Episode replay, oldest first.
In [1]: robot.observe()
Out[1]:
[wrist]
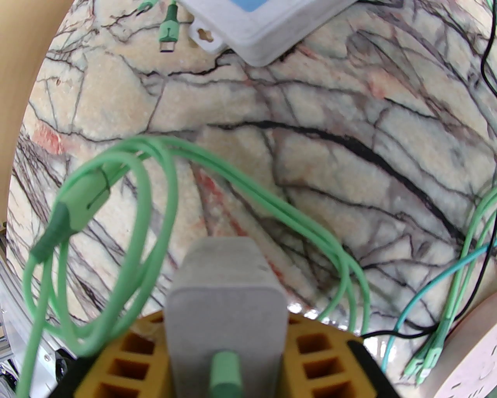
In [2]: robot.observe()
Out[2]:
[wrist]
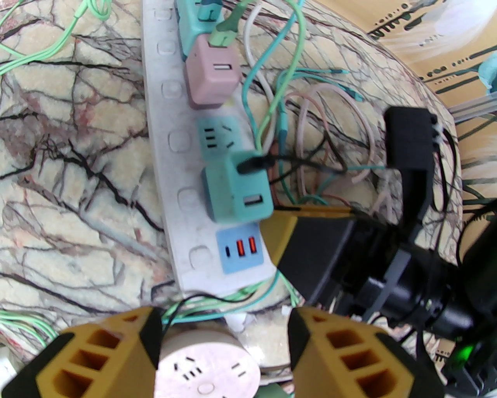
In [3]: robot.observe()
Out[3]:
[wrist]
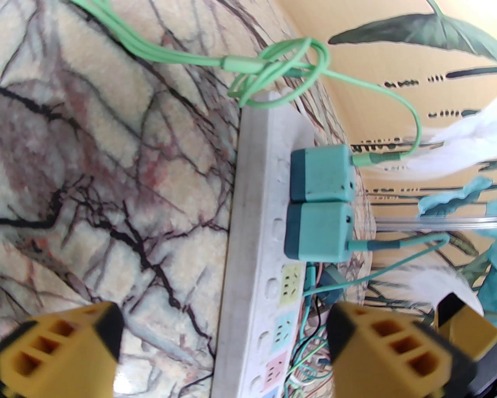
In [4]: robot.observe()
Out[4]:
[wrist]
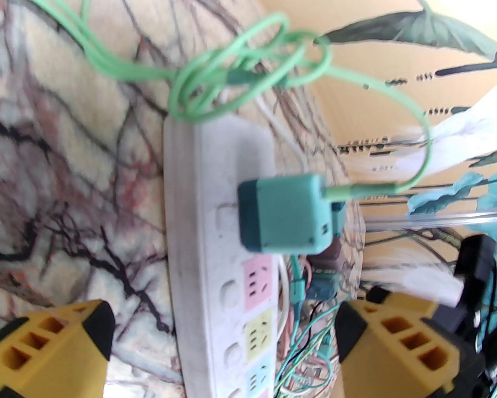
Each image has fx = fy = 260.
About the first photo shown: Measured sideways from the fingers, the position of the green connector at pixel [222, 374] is 0.3 cm right.
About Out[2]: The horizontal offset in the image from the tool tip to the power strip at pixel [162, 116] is 3.6 cm left.
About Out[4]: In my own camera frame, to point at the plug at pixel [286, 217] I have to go up.
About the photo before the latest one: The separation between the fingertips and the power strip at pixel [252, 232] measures 7.9 cm.
